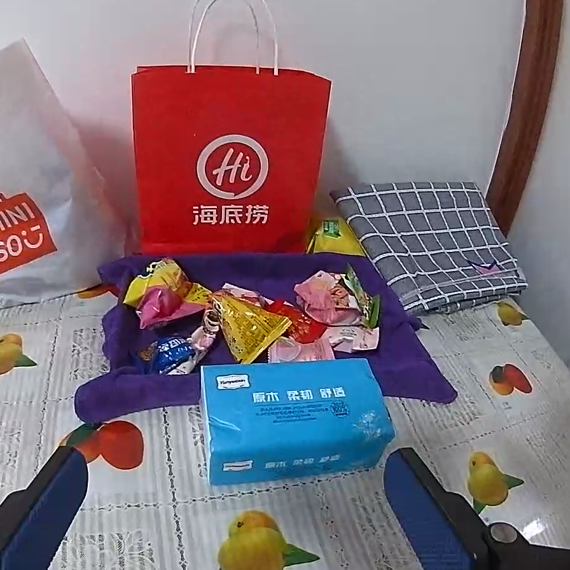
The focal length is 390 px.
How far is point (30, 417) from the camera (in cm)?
34.7
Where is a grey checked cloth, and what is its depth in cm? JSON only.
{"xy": [434, 241], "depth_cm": 56.0}
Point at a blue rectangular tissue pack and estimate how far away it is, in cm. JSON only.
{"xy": [304, 419], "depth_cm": 30.0}
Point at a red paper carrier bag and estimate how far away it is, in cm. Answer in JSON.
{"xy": [226, 140], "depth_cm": 40.2}
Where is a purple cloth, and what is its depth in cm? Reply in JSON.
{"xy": [403, 368], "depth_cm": 37.7}
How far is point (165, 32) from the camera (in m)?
0.393
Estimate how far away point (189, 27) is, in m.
0.395
